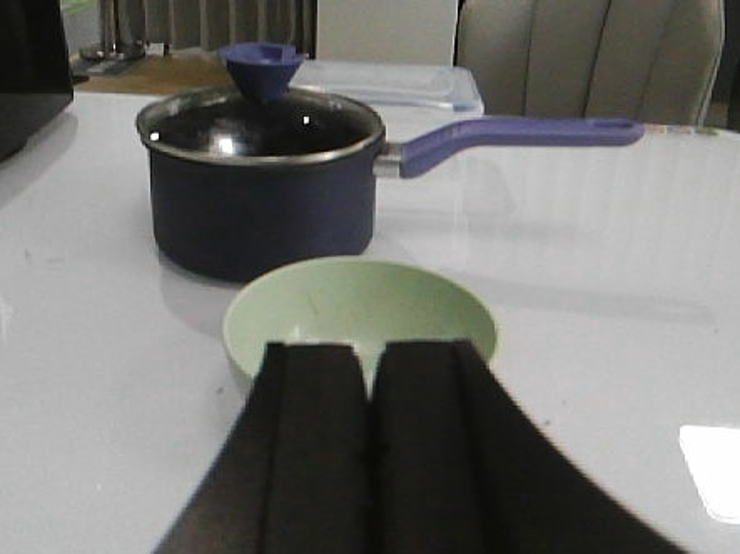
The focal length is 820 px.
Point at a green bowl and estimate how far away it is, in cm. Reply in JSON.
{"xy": [361, 301], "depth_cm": 46.5}
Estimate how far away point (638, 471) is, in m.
0.397
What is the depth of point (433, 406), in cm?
10.2
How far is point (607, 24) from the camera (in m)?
1.542
